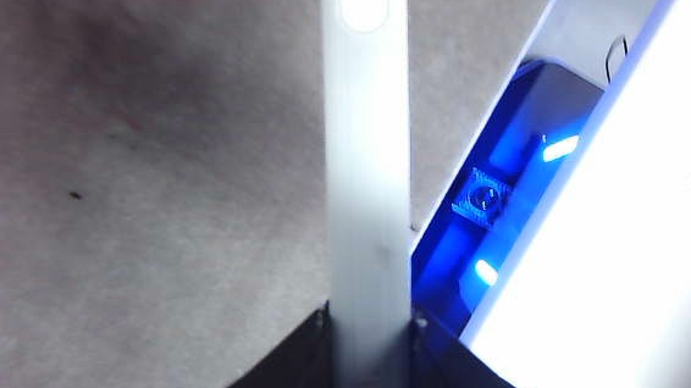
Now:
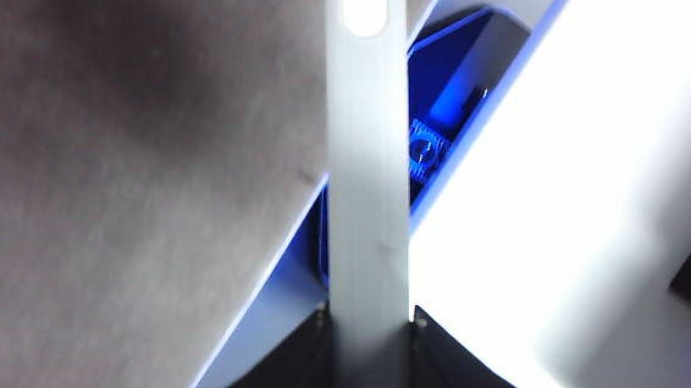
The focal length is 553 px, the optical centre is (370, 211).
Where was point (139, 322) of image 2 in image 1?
hidden
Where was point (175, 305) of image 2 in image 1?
hidden
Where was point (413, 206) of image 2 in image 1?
[510, 244]
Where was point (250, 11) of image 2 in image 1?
hidden
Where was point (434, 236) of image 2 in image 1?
[534, 270]
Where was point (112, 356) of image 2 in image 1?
out of view
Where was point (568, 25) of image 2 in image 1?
[651, 67]
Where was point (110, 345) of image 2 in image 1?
out of view
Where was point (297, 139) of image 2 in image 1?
hidden
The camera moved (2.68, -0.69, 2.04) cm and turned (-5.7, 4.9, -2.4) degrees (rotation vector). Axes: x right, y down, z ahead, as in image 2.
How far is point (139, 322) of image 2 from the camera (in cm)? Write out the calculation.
In image 1: hidden, so can't triangulate
Depth by eye ≈ 25.0 cm
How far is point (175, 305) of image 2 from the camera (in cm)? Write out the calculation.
In image 1: hidden, so can't triangulate
Depth by eye ≈ 25.1 cm
